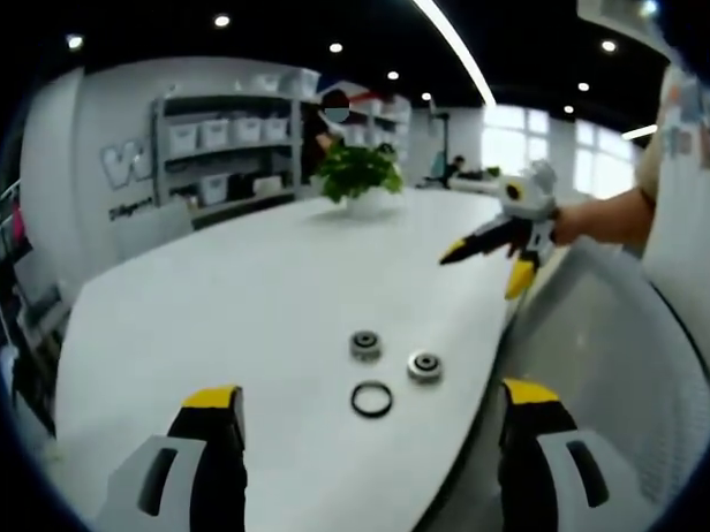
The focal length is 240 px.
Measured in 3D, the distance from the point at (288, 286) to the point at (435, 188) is 181 cm.
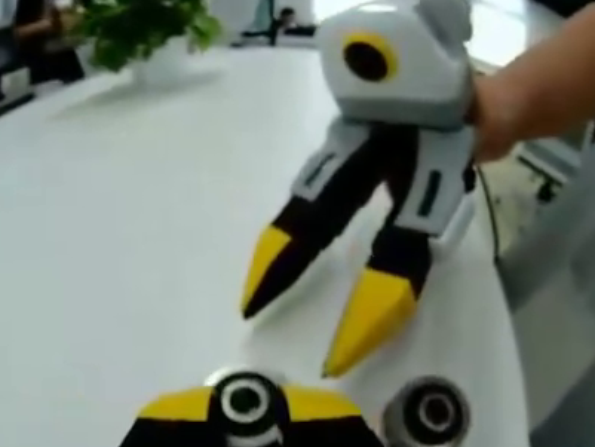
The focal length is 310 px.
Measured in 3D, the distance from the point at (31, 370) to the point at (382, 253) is 19 cm.
